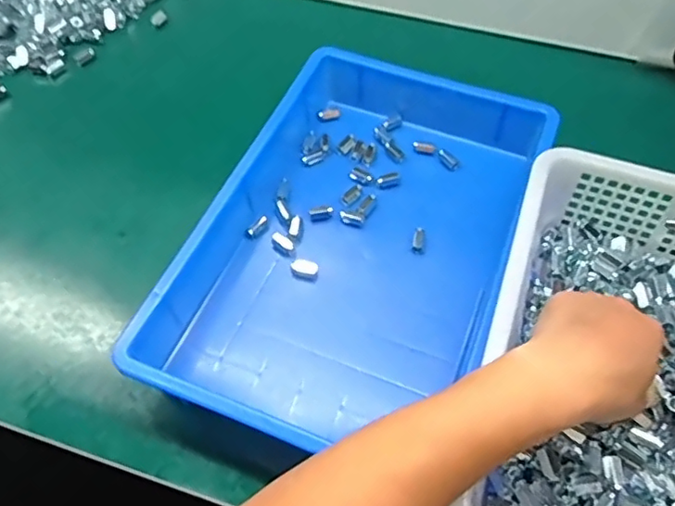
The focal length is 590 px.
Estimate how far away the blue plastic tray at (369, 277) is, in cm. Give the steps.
Edges: (422, 73), (273, 437)
Real size ≈ 34.3 cm
Size in pixels = √((422 − 273)² + (437 − 73)²) = 393 px
Depth = focal length × real size / size in pixels = 590 × 34.3 / 393 = 51.5 cm
